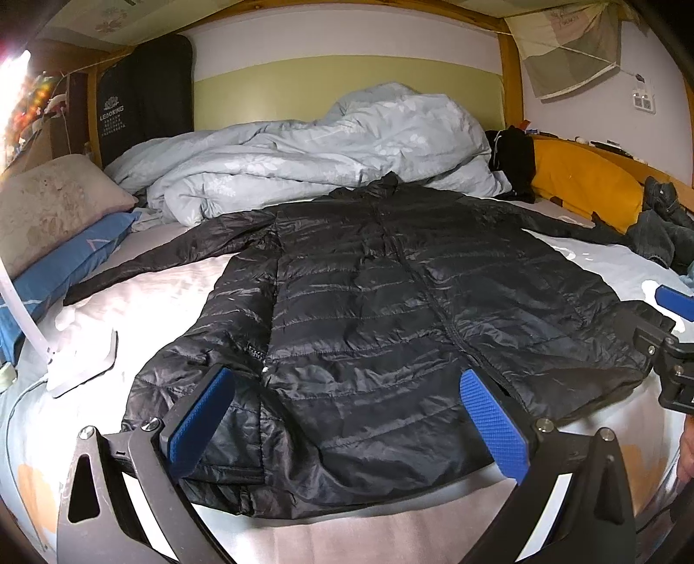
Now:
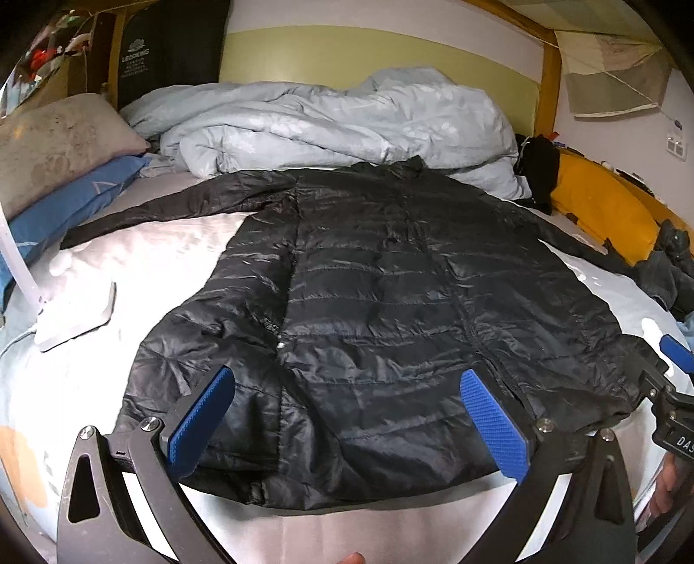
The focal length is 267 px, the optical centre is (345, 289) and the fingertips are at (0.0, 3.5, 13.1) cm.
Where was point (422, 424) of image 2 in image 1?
[401, 426]
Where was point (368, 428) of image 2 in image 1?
[348, 436]
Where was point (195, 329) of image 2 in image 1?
[183, 360]
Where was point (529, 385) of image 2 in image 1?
[515, 372]
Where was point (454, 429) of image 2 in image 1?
[434, 428]
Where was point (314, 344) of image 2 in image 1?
[295, 364]
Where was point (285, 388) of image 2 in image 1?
[263, 403]
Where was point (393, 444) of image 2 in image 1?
[373, 449]
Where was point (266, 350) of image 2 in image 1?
[250, 374]
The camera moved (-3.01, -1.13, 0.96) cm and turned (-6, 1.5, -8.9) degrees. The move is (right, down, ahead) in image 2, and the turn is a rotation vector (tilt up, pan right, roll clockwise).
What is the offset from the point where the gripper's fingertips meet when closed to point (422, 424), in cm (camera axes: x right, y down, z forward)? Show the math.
Same point in image 1: (401, 426)
Lens distortion: too large to triangulate
Estimated depth ≈ 14.9 cm
Right of the camera ≈ 4.9 cm
Down from the camera ≈ 8.5 cm
From the fingertips = (right, down, depth) - fingertips = (4.9, 8.5, 14.9) - (0.0, 3.5, 13.1) = (4.9, 5.0, 1.8) cm
Would closing now pinch that exact spot? no
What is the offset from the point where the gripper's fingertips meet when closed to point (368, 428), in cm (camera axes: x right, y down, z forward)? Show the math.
Same point in image 1: (348, 436)
Lens distortion: too large to triangulate
Estimated depth ≈ 15.2 cm
Right of the camera ≈ 1.5 cm
Down from the camera ≈ 8.8 cm
From the fingertips = (right, down, depth) - fingertips = (1.5, 8.8, 15.2) - (0.0, 3.5, 13.1) = (1.5, 5.3, 2.1) cm
Would closing now pinch that exact spot? no
